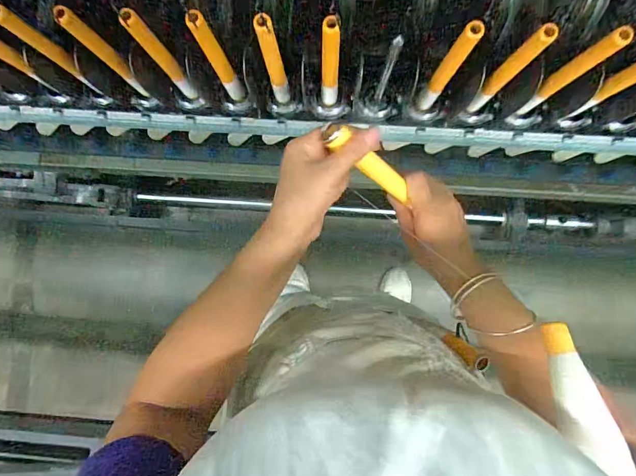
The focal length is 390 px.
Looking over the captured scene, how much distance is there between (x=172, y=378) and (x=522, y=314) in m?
0.35

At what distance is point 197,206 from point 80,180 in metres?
0.41

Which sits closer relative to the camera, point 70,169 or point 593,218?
point 70,169

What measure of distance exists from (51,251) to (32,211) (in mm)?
168

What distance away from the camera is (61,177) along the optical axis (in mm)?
913

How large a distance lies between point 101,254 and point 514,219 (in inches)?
53.18

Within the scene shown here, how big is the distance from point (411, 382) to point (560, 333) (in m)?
0.12

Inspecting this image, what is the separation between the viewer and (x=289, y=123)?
586 millimetres

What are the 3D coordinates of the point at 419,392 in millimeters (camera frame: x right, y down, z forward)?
(65, 100, 252)

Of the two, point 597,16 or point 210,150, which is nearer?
point 597,16

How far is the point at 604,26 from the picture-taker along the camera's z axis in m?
0.42

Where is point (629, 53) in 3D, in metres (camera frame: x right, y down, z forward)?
(0.340, -0.202, 0.446)

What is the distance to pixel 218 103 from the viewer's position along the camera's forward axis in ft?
1.92

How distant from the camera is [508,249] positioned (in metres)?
1.25

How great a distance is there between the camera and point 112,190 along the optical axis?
1148 millimetres

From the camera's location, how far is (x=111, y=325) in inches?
56.61

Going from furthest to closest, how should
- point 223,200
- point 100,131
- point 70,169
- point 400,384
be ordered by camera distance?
point 223,200 > point 70,169 > point 100,131 > point 400,384

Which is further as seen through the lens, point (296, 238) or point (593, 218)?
point (593, 218)

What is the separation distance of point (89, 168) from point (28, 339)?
2.600 feet

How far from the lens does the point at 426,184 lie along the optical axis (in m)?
0.42

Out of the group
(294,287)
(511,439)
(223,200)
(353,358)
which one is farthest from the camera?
(223,200)

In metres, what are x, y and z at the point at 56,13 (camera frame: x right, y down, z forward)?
(-0.261, -0.223, 0.383)

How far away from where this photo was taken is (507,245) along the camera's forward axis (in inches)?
48.96
